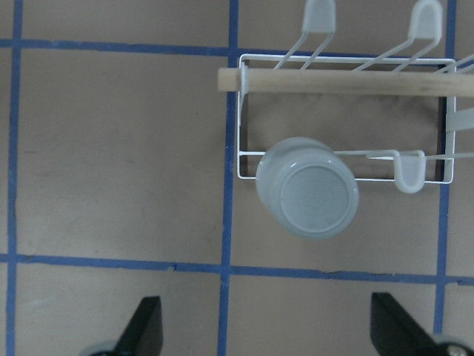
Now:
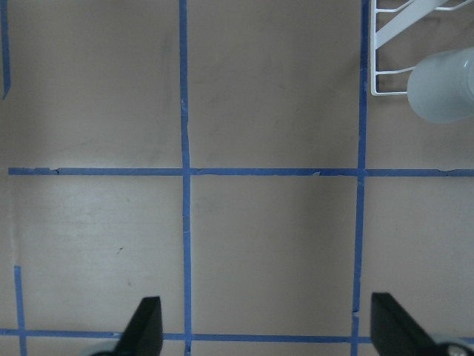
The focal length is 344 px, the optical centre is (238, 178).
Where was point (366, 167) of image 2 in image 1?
[231, 263]
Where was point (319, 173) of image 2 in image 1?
[174, 269]
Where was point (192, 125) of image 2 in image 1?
[22, 202]
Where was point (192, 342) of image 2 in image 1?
out of view
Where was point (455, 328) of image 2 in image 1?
out of view
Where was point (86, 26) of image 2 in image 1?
out of view
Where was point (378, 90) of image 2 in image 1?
[243, 174]
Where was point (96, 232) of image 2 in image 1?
out of view
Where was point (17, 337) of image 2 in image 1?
out of view
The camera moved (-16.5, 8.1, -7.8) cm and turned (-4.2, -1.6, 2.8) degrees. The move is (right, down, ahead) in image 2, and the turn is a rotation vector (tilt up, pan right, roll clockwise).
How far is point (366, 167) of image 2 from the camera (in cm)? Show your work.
Same point in image 1: (231, 263)
Lens distortion: small
With the camera's turn undone = (231, 263) rotated by (4.2, 1.6, -2.8) degrees = (244, 237)
Parallax in x = 244 − 366 = -122 px
Pixels from centre = 244 − 238 = 6 px
Depth = (focal length × move right − pixels from centre × move ahead) ÷ parallax = (344 × (-16.5) − 6 × (-7.8)) ÷ (-122) = (-5676 − (-46.8)) ÷ (-122) = -5629.2 ÷ (-122) = 46.1 cm
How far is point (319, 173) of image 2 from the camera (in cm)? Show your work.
Same point in image 1: (174, 269)
Lens distortion: small
With the camera's turn undone = (174, 269) rotated by (4.2, 1.6, -2.8) degrees = (189, 245)
Parallax in x = 189 − 319 = -130 px
Pixels from centre = 189 − 238 = -49 px
Depth = (focal length × move right − pixels from centre × move ahead) ÷ parallax = (344 × (-16.5) − (-49) × (-7.8)) ÷ (-130) = (-5676 − 382.2) ÷ (-130) = -6058.2 ÷ (-130) = 46.6 cm
